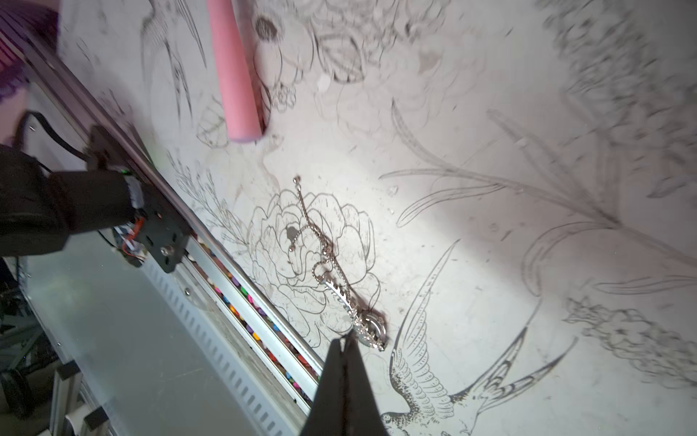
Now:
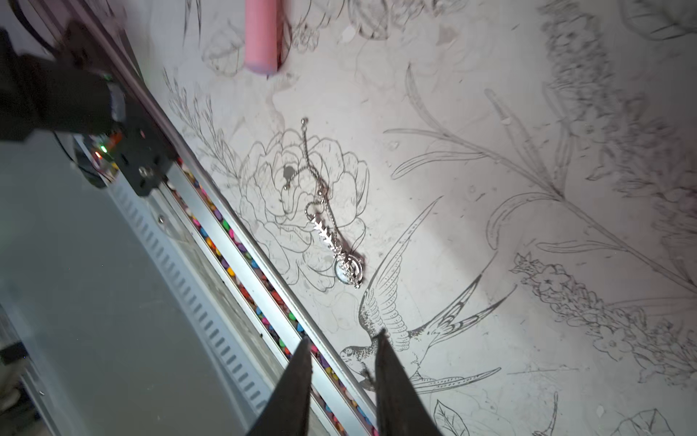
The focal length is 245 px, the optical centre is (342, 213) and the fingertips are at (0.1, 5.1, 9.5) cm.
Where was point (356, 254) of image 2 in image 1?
[375, 312]
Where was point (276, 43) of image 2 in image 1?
[256, 109]
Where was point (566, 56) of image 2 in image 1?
[585, 50]
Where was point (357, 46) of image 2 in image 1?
[334, 93]
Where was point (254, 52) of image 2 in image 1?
[235, 122]
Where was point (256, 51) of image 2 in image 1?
[237, 121]
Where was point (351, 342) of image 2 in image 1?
[388, 408]
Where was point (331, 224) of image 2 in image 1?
[342, 282]
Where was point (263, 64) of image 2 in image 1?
[245, 132]
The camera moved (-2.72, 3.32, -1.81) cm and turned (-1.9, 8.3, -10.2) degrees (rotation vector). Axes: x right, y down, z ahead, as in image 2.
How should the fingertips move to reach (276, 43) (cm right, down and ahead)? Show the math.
Match in image 1: (256, 109)
Lens distortion: small
With the camera's turn undone = (256, 109) rotated by (1.9, -8.3, 10.2) degrees = (235, 75)
Shift in x = 235 - 276 = -41 px
Pixels from centre = 235 - 342 = -107 px
Depth = (focal length * move right - pixels from centre * move ahead) / shift = (245 * (-2.72) - (-107) * (-1.81)) / (-41) = (-666.4 - 193.67) / (-41) = -860.07 / (-41) = 21.0 cm
Right of the camera: about -5.6 cm
Down from the camera: about -13.5 cm
From the fingertips = (right, down, depth) - fingertips = (-5.6, -13.5, 21.0) - (0.1, 5.1, 9.5) = (-5.7, -18.6, 11.5) cm
Is that point where the fingertips would close? no
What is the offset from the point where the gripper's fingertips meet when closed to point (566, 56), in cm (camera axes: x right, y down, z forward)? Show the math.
Match in image 1: (585, 50)
Lens distortion: small
With the camera's turn undone = (585, 50) rotated by (1.9, -8.3, 10.2) degrees = (548, 98)
Shift in y = 98 - 56 = 42 px
Pixels from centre = 98 - 213 = -115 px
Depth = (focal length * move down - pixels from centre * move ahead) / shift = (245 * 3.32 - (-115) * (-1.81)) / 42 = (813.4 - 208.15) / 42 = 605.25 / 42 = 14.4 cm
Right of the camera: about 13.2 cm
Down from the camera: about -8.6 cm
From the fingertips = (right, down, depth) - fingertips = (13.2, -8.6, 14.4) - (0.1, 5.1, 9.5) = (13.1, -13.7, 4.9) cm
Is that point where the fingertips would close? no
